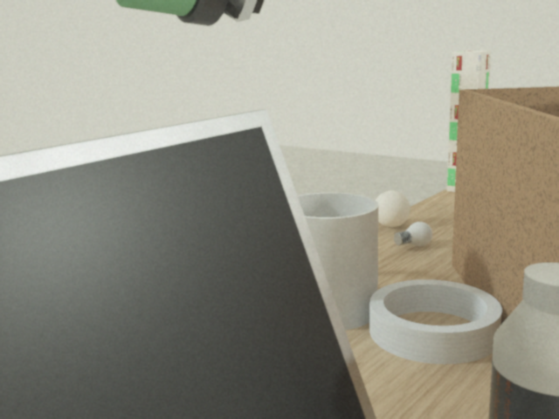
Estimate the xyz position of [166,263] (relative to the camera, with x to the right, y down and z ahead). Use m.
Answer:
(-0.046, 0.022, 0.257)

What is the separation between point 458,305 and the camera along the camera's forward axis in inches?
19.89

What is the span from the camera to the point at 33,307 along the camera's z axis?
212 mm

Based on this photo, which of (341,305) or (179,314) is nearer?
(179,314)

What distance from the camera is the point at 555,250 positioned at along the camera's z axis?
1.220 feet

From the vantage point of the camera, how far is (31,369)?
206mm

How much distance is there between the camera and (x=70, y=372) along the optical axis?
21.6 centimetres

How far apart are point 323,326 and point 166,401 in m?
0.10

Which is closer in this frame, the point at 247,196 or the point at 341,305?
the point at 247,196

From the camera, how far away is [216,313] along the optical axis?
27.0cm

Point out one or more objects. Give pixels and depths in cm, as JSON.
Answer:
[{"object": "bulb", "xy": [415, 235], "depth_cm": 65.9}, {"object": "ball", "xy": [393, 209], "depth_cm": 72.0}]

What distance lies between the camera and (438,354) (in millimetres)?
434

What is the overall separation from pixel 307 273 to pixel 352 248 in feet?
0.52

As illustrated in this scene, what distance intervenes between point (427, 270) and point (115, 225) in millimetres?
421

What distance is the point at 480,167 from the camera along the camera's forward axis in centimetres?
51.3

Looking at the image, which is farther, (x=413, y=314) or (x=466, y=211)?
(x=466, y=211)

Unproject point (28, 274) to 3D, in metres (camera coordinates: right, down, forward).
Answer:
(-0.085, 0.022, 0.214)

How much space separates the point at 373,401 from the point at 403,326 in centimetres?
6.7
